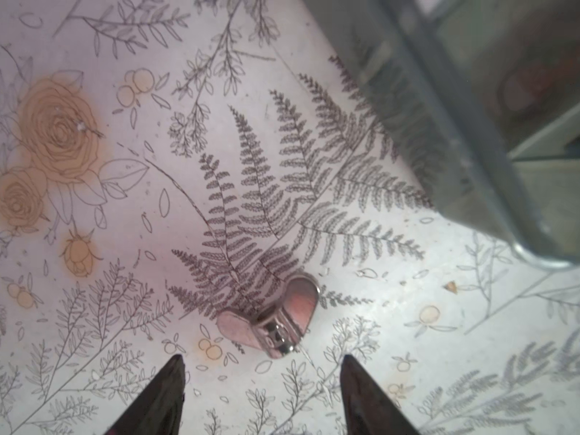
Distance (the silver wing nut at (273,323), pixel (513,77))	129 millimetres.
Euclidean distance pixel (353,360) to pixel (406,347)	29 millimetres.
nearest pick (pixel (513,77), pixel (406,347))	Pixel (513,77).
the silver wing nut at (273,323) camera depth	110 millimetres.
